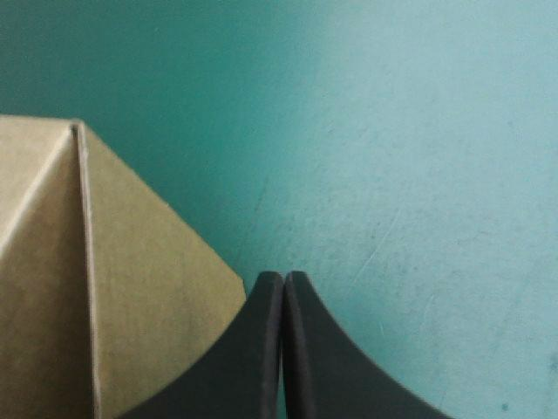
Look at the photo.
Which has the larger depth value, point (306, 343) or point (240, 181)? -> point (240, 181)
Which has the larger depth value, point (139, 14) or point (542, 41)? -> point (139, 14)
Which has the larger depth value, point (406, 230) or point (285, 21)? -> point (285, 21)
